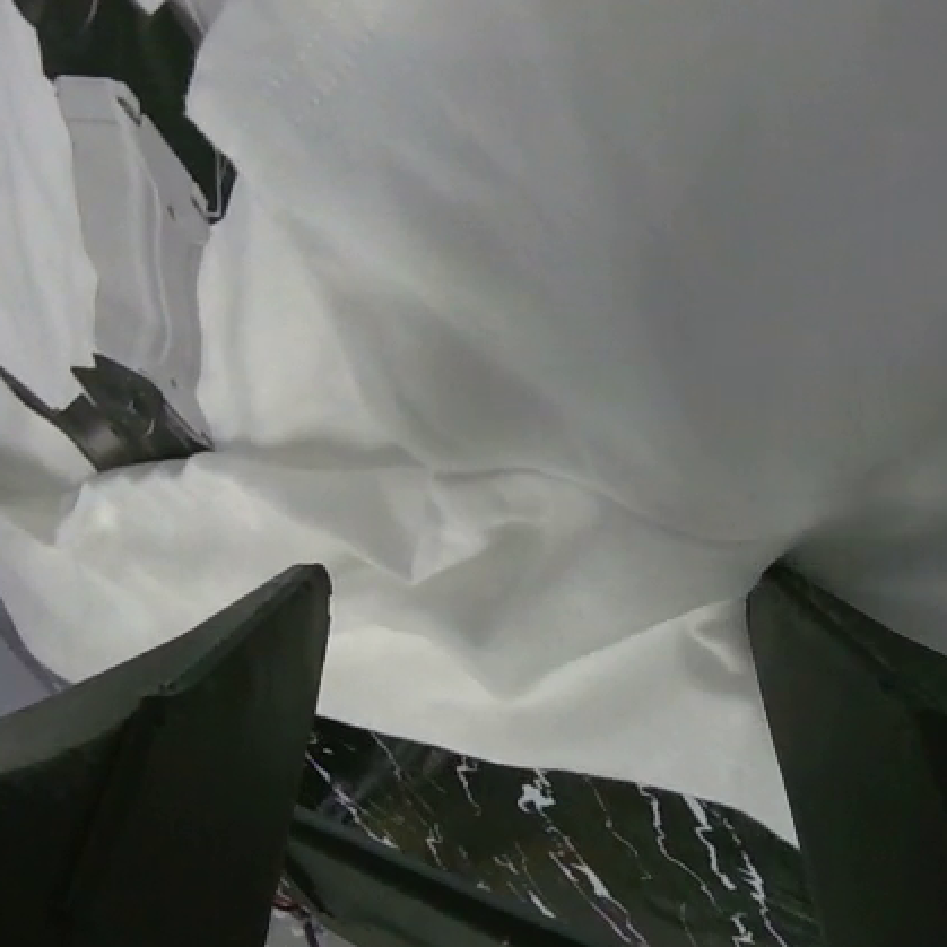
<question>fingers to the white cloth located at (663, 252) how far
a. 6.3 inches b. 1.4 inches c. 2.3 inches d. 3.8 inches</question>
<answer>c</answer>
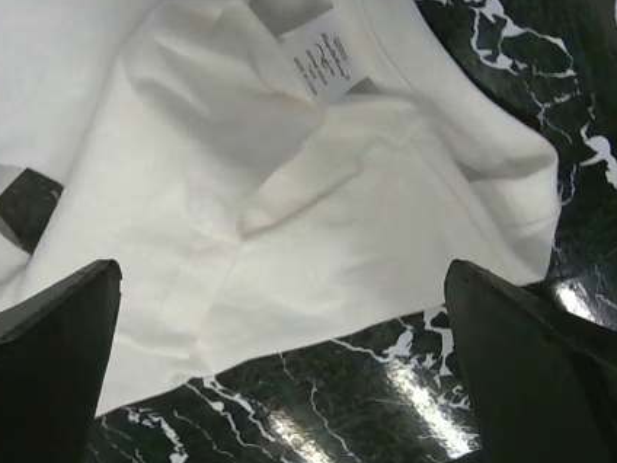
<question>fingers to the white t-shirt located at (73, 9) how far
a. 2.7 inches b. 5.9 inches c. 12.9 inches</question>
<answer>b</answer>
